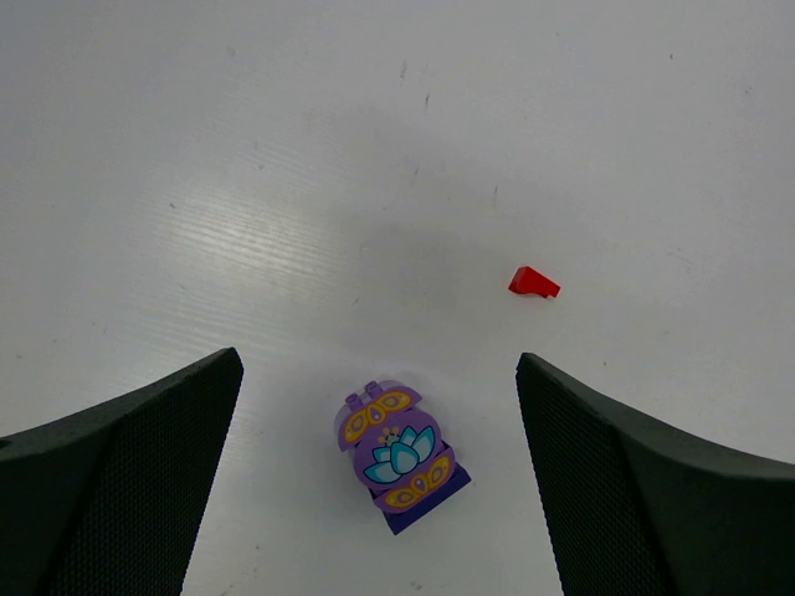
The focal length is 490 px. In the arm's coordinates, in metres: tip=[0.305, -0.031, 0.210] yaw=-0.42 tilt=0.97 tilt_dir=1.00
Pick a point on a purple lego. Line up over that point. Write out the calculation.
Purple lego: pixel (410, 471)
Where the gripper would land: (329, 346)
Gap right in the image ~ 0.053 m
Gap up in the image ~ -0.082 m
Image right, in the arm's axes = (cos(yaw), sin(yaw)) = (cos(-0.42), sin(-0.42)) = (0.913, -0.408)
Image up, in the arm's axes = (-sin(yaw), cos(yaw)) = (0.408, 0.913)
Move = gap right * image right + gap up * image up = 0.053 * (0.913, -0.408) + (-0.082) * (0.408, 0.913) = (0.015, -0.096) m
Goal = tip + move = (0.305, -0.031) + (0.015, -0.096) = (0.320, -0.127) m
Length of the move = sqrt(0.015**2 + (-0.096)**2) = 0.097 m
Lined up before the move (within 0.02 m)? 0.097 >= 0.02, so no
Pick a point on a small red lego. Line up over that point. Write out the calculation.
Small red lego: pixel (528, 282)
Where the gripper would land: (329, 346)
Gap right in the image ~ 0.146 m
Gap up in the image ~ 0.049 m
Image right, in the arm's axes = (cos(yaw), sin(yaw)) = (cos(-0.42), sin(-0.42)) = (0.913, -0.408)
Image up, in the arm's axes = (-sin(yaw), cos(yaw)) = (0.408, 0.913)
Move = gap right * image right + gap up * image up = 0.146 * (0.913, -0.408) + 0.049 * (0.408, 0.913) = (0.153, -0.015) m
Goal = tip + move = (0.305, -0.031) + (0.153, -0.015) = (0.458, -0.046) m
Length of the move = sqrt(0.153**2 + (-0.015)**2) = 0.154 m
Lined up before the move (within 0.02 m)? 0.154 >= 0.02, so no
